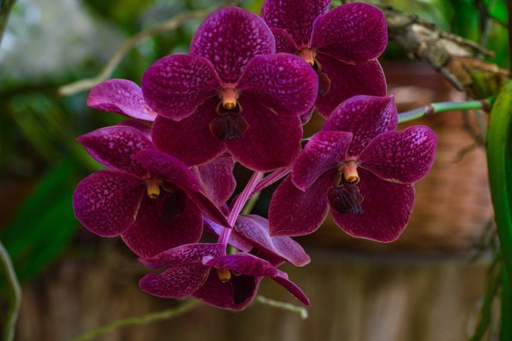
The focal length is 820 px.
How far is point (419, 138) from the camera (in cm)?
28.7
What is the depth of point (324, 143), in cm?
26.7
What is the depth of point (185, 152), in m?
0.277
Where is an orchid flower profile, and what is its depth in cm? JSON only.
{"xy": [212, 275], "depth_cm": 30.2}
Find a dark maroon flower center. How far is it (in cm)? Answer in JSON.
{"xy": [346, 190], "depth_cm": 28.7}
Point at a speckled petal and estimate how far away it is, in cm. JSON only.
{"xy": [232, 41], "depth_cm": 27.2}
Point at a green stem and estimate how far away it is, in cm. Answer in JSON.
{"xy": [442, 109], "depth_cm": 33.6}
